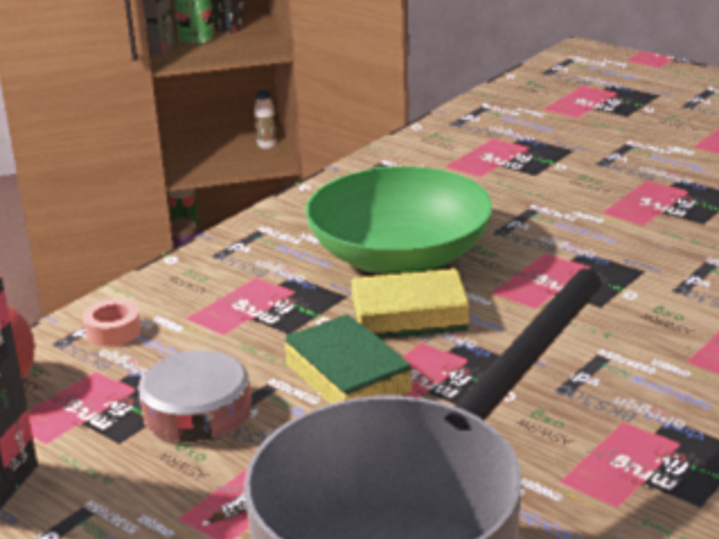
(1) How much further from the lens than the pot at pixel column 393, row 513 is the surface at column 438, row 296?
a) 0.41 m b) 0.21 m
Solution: b
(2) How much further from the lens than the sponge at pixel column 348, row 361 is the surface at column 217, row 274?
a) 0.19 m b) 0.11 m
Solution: a
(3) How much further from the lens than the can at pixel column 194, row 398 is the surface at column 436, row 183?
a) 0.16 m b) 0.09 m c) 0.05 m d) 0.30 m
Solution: d
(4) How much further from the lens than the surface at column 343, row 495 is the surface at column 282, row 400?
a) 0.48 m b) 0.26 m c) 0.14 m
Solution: c
